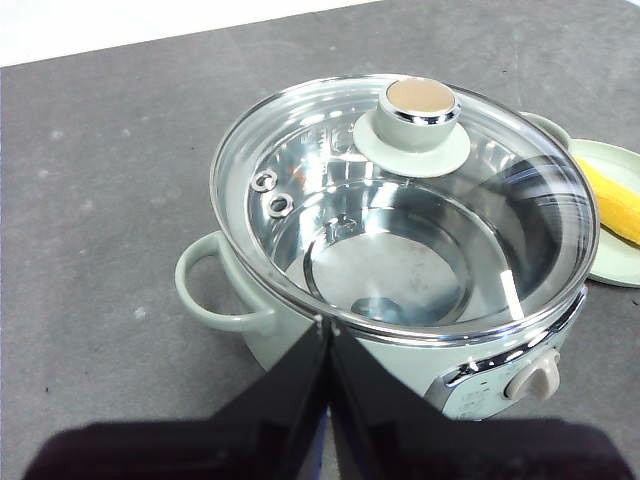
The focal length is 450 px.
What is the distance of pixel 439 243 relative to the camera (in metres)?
0.37

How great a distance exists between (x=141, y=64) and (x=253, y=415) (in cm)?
68.9

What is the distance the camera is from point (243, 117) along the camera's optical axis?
1.050 feet

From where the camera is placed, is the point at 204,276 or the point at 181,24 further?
the point at 181,24

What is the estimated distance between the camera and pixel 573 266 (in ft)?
0.83

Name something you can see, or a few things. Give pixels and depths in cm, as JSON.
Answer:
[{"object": "lid", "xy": [300, 151], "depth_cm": 34.0}]

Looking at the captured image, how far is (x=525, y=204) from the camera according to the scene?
315 mm

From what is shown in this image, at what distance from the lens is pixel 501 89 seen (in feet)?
2.04

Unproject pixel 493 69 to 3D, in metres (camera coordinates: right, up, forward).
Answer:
(0.238, 0.246, 0.655)

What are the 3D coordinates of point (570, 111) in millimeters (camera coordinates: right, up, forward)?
(314, 167, 590)

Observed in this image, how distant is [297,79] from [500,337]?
50.2cm

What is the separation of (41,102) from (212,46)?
0.817 ft

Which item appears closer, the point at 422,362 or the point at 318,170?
the point at 422,362

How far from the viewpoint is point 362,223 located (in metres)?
0.37

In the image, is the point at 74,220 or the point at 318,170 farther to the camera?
the point at 74,220

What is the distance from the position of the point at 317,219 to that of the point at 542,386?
0.19 meters

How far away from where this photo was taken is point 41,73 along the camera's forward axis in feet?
2.09

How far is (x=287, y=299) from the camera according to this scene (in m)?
0.24
